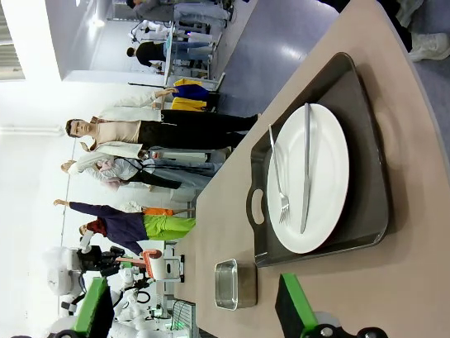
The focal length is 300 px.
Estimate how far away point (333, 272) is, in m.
0.425
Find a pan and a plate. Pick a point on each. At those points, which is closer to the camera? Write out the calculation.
Pan: at (225, 283), depth ≈ 84.1 cm
Plate: at (323, 178), depth ≈ 44.9 cm
Comparison: 44.9 < 84.1
Closer: plate
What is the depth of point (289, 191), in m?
0.557
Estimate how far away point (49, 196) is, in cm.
525.5
